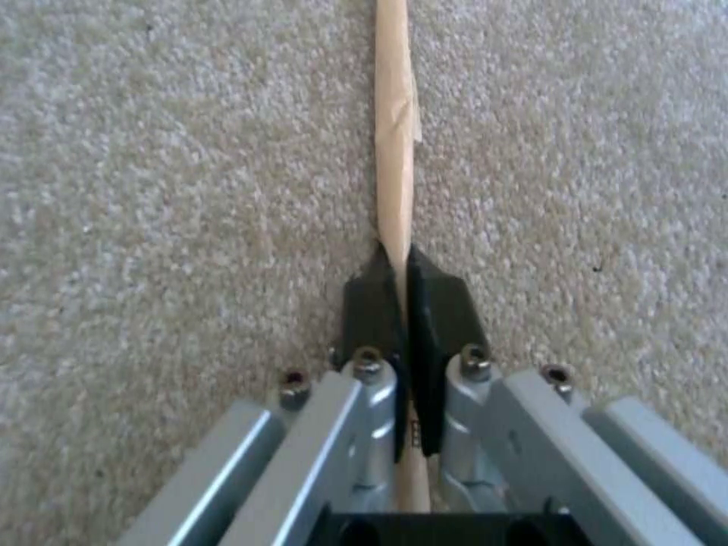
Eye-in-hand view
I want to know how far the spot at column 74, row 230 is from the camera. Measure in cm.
11.2 cm
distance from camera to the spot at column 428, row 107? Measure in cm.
15.0 cm
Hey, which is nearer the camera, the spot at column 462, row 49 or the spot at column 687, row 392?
the spot at column 687, row 392
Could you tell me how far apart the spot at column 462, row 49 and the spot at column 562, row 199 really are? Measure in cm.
6.8 cm
